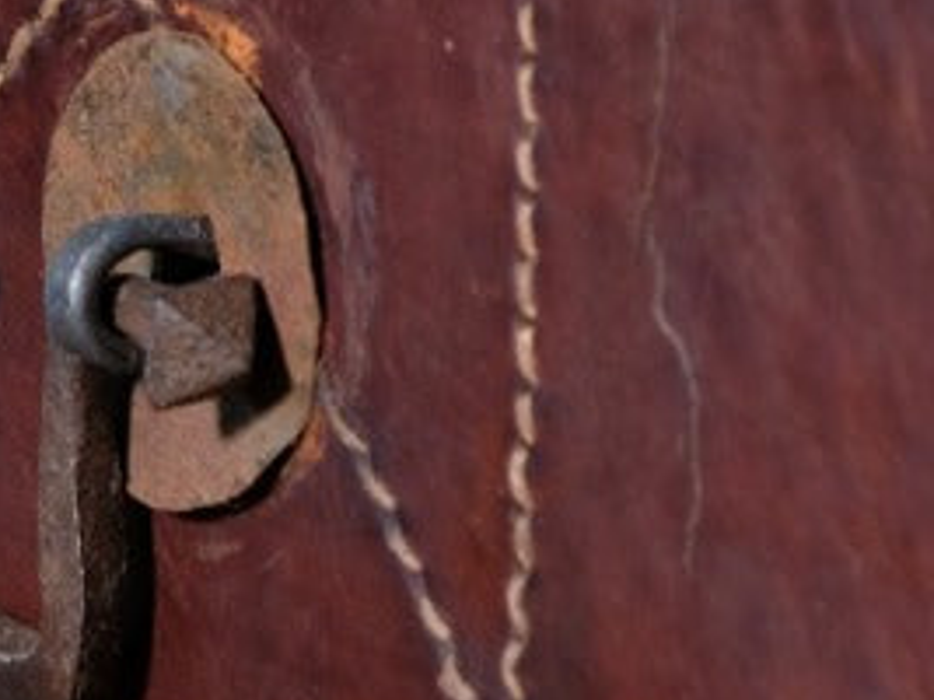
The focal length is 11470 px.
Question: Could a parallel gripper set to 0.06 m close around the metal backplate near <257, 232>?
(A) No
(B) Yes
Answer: (B) Yes

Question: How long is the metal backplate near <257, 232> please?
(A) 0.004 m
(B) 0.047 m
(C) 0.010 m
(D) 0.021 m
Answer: (B) 0.047 m

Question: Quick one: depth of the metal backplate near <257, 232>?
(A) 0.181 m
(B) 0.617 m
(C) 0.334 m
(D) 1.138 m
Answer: (D) 1.138 m

